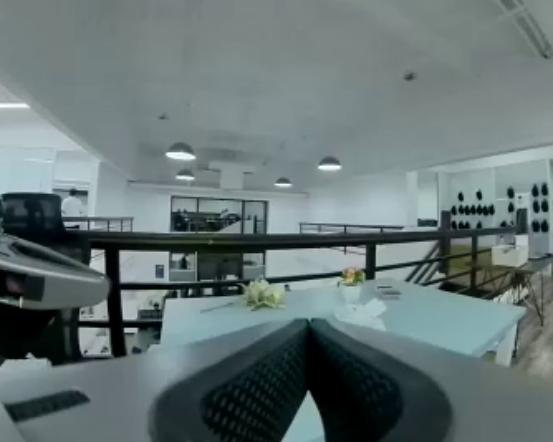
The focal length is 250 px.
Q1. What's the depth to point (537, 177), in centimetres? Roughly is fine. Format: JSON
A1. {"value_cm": 312}

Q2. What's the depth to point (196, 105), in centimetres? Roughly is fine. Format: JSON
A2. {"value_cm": 438}

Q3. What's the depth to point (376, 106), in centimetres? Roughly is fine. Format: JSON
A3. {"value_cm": 417}

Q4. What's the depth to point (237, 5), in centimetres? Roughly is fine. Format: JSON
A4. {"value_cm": 219}

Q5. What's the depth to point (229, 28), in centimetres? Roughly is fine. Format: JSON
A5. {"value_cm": 255}

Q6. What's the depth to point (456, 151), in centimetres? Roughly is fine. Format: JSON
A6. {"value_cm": 324}

